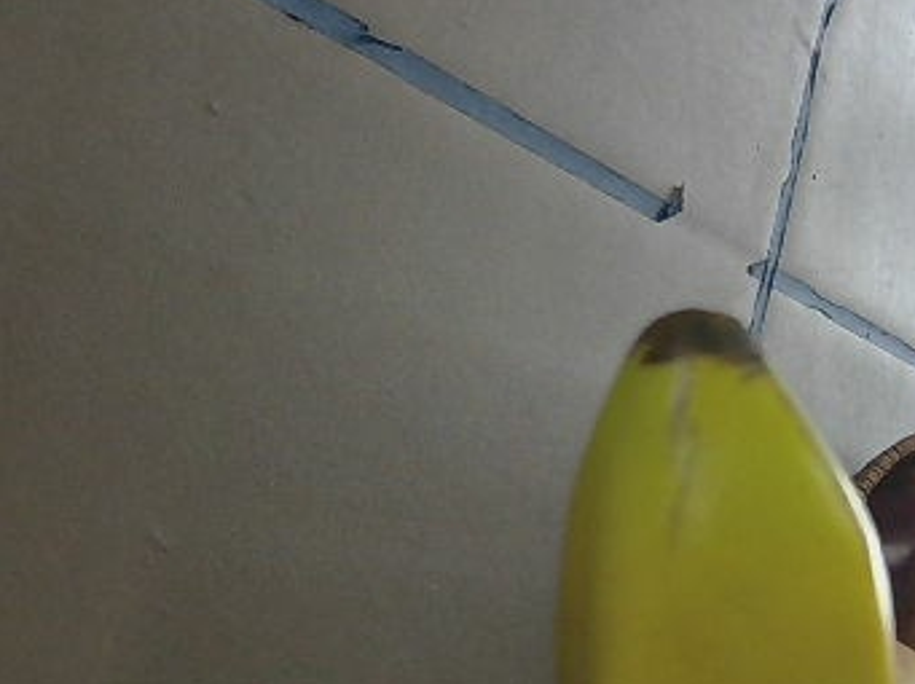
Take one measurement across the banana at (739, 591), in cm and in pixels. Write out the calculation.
Actual size: about 3.4 cm
Edge pixels: (562, 591), (886, 591)
Apparent size = 886 - 562 = 324 px
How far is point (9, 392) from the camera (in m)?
0.319
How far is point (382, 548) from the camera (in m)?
0.420
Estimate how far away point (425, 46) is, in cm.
41.9
